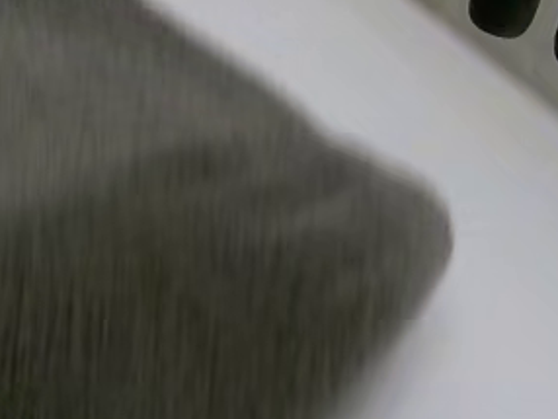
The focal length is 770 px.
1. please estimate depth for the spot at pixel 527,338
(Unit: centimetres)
about 43.8 centimetres
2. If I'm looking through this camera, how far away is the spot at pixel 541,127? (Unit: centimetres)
about 62.4 centimetres
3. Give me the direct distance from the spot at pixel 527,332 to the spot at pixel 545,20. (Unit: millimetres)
about 319 millimetres
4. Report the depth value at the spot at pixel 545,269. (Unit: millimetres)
about 488 millimetres
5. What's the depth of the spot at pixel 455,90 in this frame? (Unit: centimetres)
about 60.1 centimetres
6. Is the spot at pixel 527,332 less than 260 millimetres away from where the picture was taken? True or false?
false
